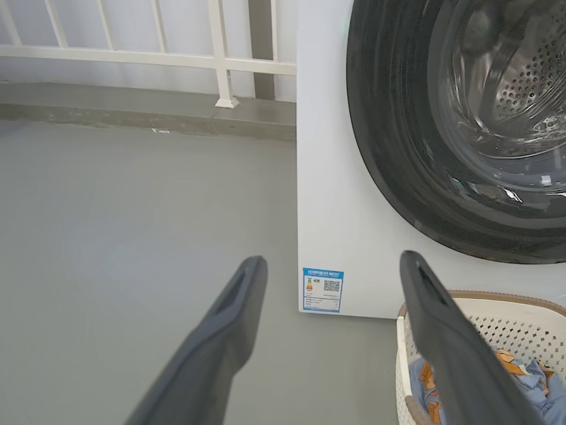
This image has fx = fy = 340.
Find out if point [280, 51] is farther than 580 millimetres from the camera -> Yes
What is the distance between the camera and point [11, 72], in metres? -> 1.329 metres
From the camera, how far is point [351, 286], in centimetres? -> 52.2 centimetres
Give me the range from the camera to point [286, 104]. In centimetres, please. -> 111.0 centimetres
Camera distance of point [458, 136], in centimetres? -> 37.3 centimetres
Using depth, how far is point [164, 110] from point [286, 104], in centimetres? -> 38.9 centimetres
